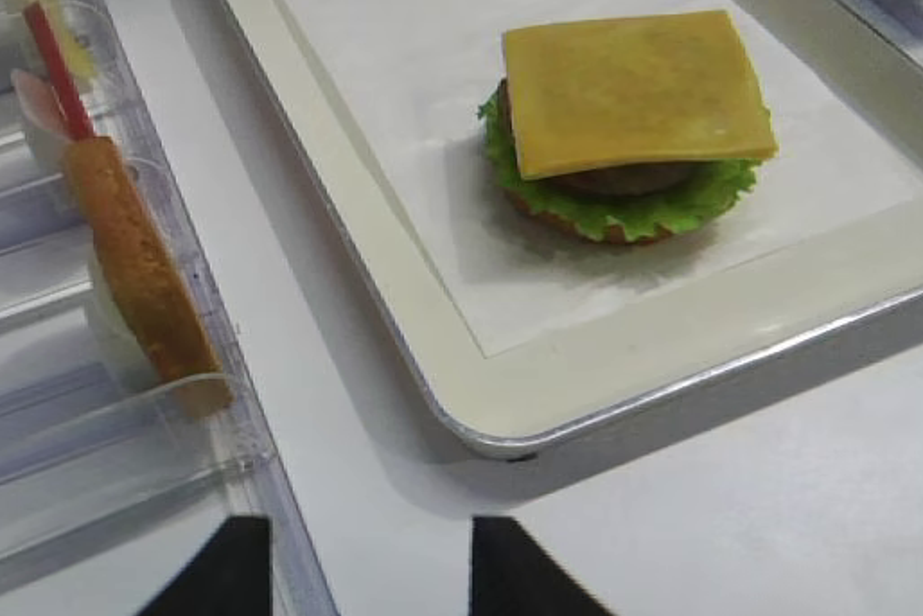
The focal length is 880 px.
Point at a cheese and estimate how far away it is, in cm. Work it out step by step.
Position in the image: (650, 88)
Edge pixels: (512, 104), (757, 82)
Apparent size = √((757 - 512)² + (104 - 82)²) = 246 px
Actual size ≈ 9.2 cm
Depth = focal length × actual size / apparent size = 880 × 9.2 / 246 = 32.9 cm
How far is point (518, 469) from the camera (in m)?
0.310
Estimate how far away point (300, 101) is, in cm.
42.5
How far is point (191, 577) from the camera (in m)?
0.097
